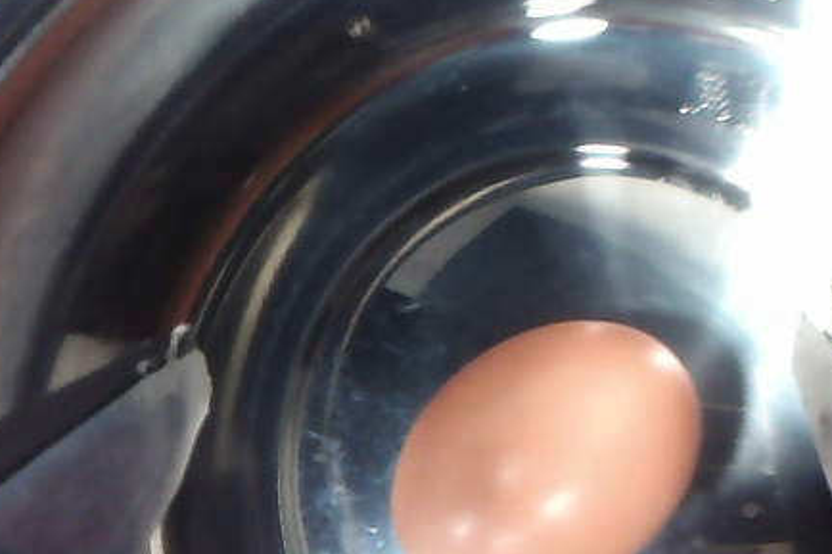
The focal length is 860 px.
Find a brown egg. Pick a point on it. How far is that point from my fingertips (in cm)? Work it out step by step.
Where the fingertips would meet: pixel (507, 351), depth ≈ 13.4 cm
Brown egg: pixel (549, 449), depth ≈ 13.5 cm
Ahead = object depth - fingertip depth = 13.5 - 13.4 = 0.1 cm
Right of the fingertips ≈ 0.7 cm
Down from the fingertips ≈ 1.5 cm
Straight-line distance = sqrt(ahead^2 + right^2 + down^2) = sqrt(0.1^2 + 0.7^2 + 1.5^2) = 1.7 cm
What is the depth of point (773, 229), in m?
0.19
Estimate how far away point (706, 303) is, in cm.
19.4
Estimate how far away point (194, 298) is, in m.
0.18
